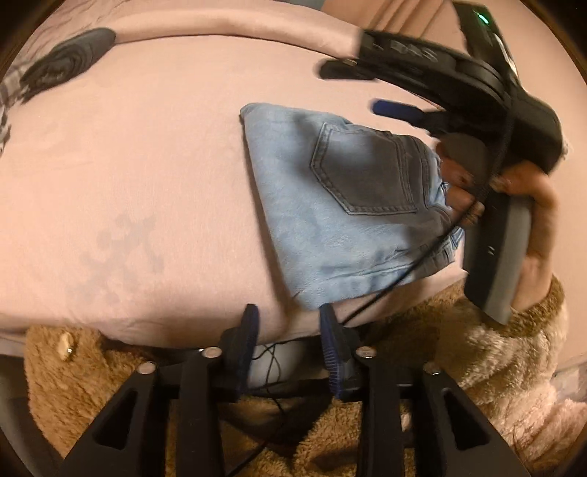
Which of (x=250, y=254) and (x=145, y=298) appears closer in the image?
(x=145, y=298)

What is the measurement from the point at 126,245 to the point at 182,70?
0.351 m

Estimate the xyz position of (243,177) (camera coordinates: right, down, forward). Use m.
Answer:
(-0.049, -0.072, 0.212)

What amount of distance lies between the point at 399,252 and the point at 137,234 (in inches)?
9.31

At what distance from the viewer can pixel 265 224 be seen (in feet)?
0.653

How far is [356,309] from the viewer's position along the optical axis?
0.201 metres

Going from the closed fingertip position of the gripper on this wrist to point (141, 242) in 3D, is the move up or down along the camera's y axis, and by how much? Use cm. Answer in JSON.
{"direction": "up", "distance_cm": 4.1}

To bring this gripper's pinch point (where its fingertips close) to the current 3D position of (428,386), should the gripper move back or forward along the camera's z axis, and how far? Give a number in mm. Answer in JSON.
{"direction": "back", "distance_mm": 75}

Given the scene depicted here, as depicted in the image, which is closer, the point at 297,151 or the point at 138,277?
the point at 138,277

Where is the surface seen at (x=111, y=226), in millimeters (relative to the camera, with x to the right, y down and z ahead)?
(-155, -21, 148)

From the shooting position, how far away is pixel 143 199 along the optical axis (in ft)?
0.549

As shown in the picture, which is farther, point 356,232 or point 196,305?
point 356,232

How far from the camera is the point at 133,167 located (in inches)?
6.88

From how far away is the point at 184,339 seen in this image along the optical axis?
0.461 ft

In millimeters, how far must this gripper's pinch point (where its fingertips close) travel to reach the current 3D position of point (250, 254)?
71

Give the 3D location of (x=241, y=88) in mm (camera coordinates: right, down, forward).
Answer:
(-81, -259, 289)

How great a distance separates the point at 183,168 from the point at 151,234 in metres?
0.076

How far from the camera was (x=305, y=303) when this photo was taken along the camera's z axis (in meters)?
0.167

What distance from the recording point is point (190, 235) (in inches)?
6.76

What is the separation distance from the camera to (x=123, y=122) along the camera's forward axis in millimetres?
194

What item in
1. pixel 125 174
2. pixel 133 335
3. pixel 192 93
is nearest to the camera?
pixel 133 335

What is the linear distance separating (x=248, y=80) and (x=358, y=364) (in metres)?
0.419

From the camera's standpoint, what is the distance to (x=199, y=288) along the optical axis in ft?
0.520

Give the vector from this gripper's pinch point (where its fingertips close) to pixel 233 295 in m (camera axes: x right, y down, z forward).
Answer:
(-0.044, -0.001, 0.035)

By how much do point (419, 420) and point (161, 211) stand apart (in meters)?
0.214

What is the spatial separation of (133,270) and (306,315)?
144 millimetres

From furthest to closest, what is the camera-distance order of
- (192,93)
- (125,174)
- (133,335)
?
1. (192,93)
2. (125,174)
3. (133,335)
